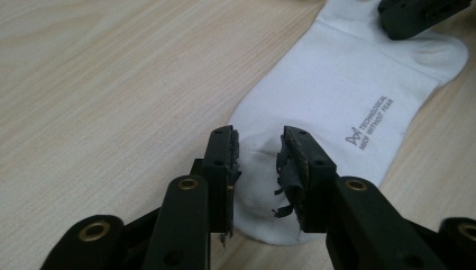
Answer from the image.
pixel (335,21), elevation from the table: 0.0 centimetres.
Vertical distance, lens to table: 11.8 centimetres.
